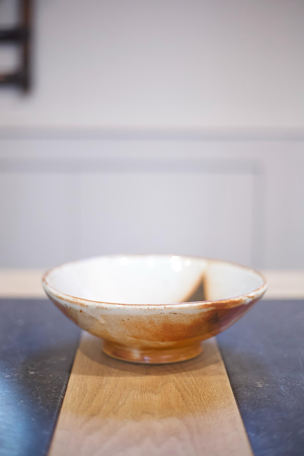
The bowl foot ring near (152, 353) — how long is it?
roughly 78 millimetres

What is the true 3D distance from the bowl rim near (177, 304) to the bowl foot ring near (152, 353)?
roughly 66 millimetres

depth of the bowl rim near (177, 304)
roughly 435 millimetres

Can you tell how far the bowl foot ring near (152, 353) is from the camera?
roughly 481 millimetres

